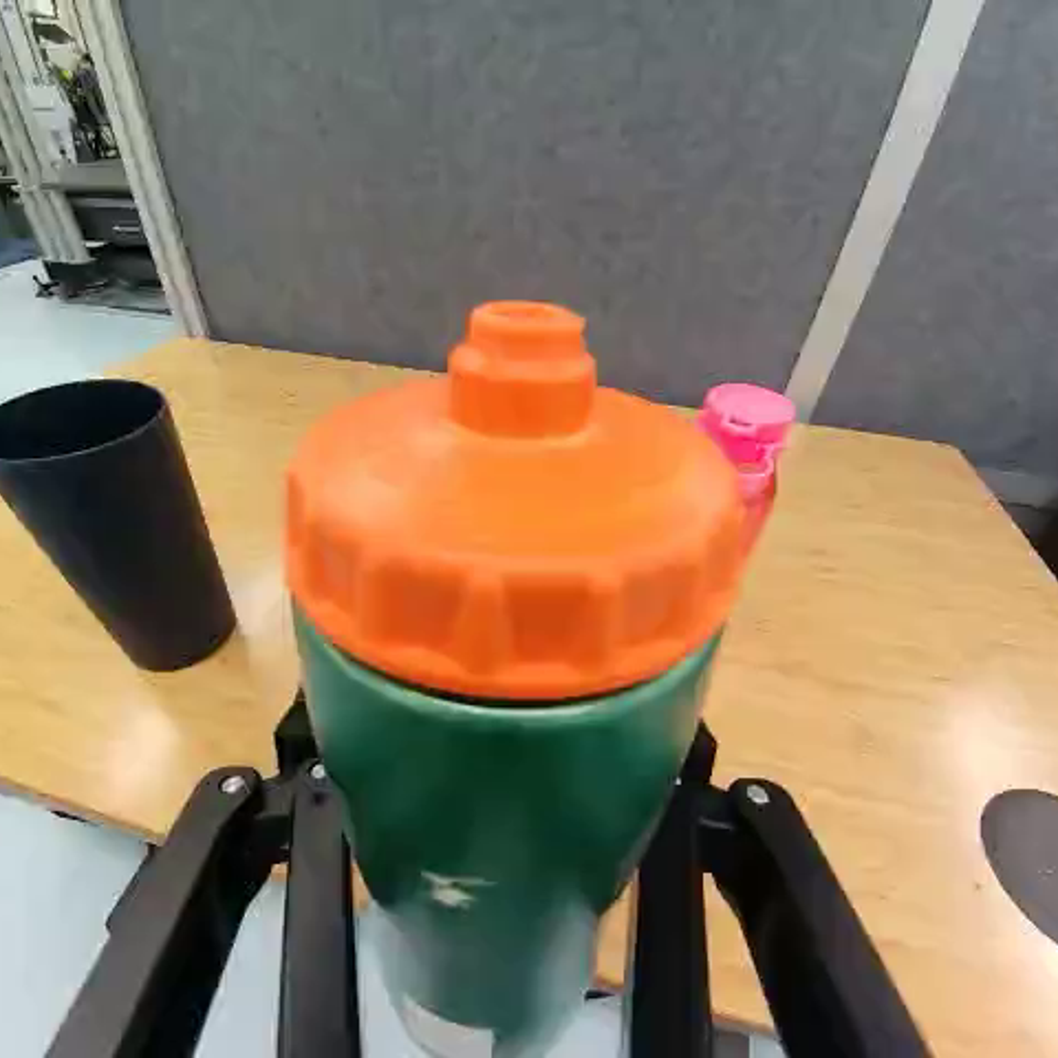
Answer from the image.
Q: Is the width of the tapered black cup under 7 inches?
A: yes
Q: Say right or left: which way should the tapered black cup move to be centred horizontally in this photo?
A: right
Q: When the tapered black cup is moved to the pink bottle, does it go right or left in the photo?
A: right
